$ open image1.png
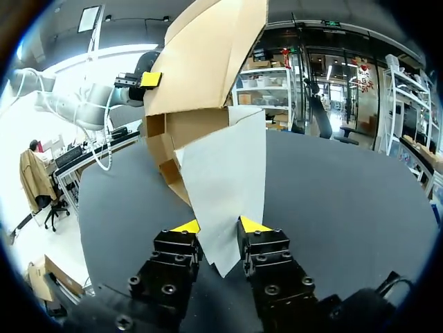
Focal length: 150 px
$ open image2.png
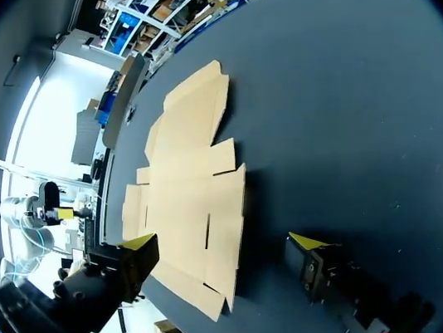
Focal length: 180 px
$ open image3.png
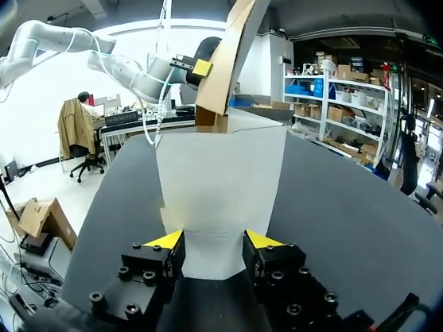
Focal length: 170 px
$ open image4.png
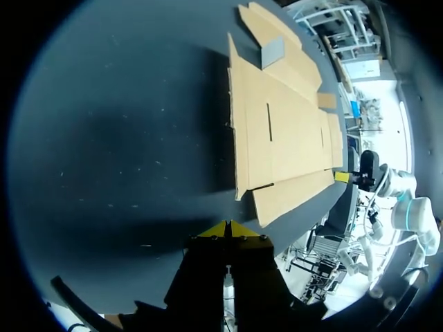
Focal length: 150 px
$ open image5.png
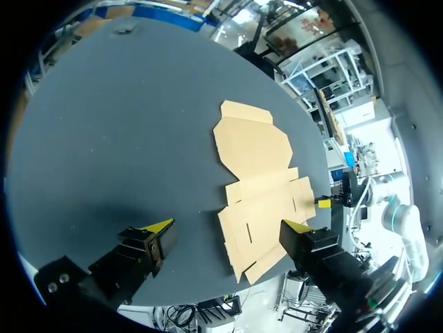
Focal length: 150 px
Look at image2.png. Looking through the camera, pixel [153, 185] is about 0.335 m away.
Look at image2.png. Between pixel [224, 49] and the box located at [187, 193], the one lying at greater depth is pixel [224, 49].
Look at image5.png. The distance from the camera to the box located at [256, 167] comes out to 0.322 m.
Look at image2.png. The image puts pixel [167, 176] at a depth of 0.300 m.
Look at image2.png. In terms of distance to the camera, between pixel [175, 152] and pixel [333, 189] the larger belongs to pixel [175, 152].
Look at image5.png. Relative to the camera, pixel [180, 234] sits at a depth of 0.196 m.
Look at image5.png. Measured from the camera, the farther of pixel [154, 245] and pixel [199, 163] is pixel [199, 163].
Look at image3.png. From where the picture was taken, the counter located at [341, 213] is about 0.213 m away.
